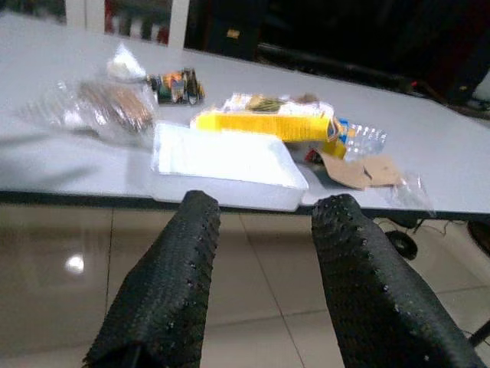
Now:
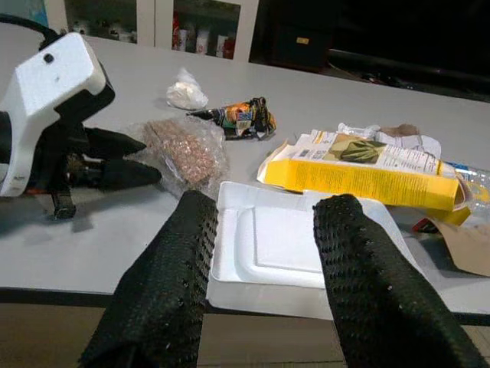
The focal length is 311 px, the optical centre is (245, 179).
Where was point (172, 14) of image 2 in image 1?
[104, 3]
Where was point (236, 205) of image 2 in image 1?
[172, 141]
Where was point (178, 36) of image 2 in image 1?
[110, 22]
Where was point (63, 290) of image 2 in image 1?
[39, 192]
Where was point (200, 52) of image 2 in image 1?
[134, 37]
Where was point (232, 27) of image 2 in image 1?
[165, 18]
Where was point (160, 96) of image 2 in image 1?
[100, 70]
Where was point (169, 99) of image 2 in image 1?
[109, 72]
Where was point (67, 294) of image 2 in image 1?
[42, 194]
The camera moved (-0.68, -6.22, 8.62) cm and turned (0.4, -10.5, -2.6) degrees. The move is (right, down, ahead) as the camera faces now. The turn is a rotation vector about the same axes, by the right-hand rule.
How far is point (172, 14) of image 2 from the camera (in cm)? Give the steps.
In image 1: (104, 3)
Lens distortion: small
Corrected for the turn = (104, 3) rotated by (-0.4, 10.5, 2.6) degrees = (176, 12)
Shift in x = 176 - 172 = 4 px, too small to triangulate
Estimated depth: about 105.7 cm
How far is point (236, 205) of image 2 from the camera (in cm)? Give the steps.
In image 1: (172, 141)
Lens distortion: small
Corrected for the turn = (172, 141) rotated by (-0.4, 10.5, 2.6) degrees = (232, 142)
Shift in y = 142 - 205 = -63 px
Pixels from centre = 142 - 179 = -37 px
Depth = (focal length * move down - pixels from centre * move ahead) / shift = (311 * (-6.22) - (-37) * 8.62) / (-63) = (-1934.42 - (-318.94)) / (-63) = -1615.48 / (-63) = 25.6 cm
